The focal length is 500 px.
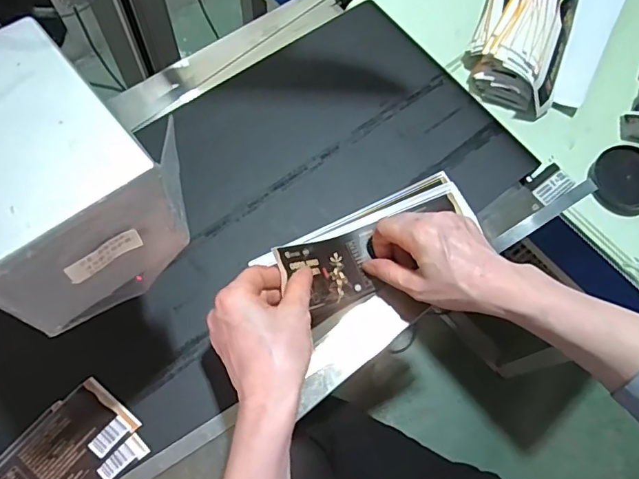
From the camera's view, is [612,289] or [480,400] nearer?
[612,289]

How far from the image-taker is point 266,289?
0.416 m

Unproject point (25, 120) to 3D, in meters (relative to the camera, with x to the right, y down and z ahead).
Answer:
(-0.140, -0.056, 0.243)

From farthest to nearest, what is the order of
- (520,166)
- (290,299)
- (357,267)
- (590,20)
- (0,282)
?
(590,20)
(520,166)
(357,267)
(290,299)
(0,282)

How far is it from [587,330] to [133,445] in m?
0.391

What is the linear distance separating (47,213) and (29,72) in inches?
3.08

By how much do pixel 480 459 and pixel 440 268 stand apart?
82.6cm

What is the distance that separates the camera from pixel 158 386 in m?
0.443

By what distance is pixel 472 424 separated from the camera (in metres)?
1.092

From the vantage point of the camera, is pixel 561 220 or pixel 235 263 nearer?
pixel 235 263

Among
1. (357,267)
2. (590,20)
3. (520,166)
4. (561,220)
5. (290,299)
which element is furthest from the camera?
(590,20)

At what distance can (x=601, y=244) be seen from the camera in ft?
2.069

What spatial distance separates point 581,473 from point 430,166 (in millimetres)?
884

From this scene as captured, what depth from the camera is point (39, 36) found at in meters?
0.263

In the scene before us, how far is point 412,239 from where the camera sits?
0.439m

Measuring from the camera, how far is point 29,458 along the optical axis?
405 mm

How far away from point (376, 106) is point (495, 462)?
0.871m

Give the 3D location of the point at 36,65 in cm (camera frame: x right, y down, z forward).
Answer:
(-14.1, -8.6, 25.6)

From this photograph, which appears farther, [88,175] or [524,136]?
[524,136]

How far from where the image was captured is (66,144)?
240mm

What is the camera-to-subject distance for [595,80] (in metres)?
0.707

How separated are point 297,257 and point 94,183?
0.757 ft

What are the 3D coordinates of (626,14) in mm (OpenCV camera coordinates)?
(476, -345, 778)
